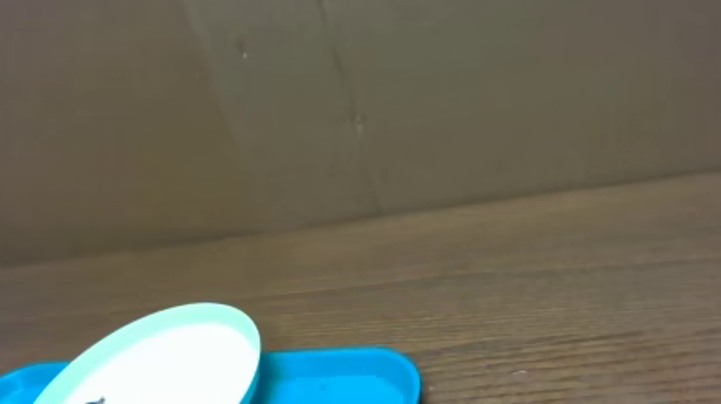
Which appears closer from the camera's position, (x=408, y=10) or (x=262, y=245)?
(x=408, y=10)

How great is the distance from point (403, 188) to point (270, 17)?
0.232 meters

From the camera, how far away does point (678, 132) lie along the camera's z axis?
0.519 metres

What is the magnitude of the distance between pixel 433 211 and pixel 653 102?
0.248 m

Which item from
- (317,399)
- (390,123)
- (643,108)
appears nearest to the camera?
(317,399)

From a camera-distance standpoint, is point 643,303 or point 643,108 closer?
point 643,303

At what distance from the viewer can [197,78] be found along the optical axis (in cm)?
62.8

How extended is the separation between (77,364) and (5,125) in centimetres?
45.2

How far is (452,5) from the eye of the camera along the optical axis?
1.710 feet

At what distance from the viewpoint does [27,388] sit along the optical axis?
0.488 metres

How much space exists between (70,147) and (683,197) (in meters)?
0.727

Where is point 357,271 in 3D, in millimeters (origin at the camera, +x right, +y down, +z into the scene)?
(-3, 71, 540)

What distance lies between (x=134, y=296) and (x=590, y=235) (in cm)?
49.8

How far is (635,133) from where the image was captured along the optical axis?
53.0 centimetres

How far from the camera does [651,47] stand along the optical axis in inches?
19.35

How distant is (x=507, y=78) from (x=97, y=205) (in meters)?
0.575

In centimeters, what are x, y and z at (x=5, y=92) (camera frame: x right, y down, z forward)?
(-45.6, -14.1, 70.9)

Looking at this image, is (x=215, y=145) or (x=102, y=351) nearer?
(x=102, y=351)

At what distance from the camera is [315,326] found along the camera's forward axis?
466mm

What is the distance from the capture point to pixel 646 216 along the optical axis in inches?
19.20

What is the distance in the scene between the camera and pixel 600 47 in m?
0.503

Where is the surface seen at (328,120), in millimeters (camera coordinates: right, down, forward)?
(-35, -90, 610)

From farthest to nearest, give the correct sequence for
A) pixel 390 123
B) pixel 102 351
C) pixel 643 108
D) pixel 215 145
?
1. pixel 215 145
2. pixel 390 123
3. pixel 643 108
4. pixel 102 351
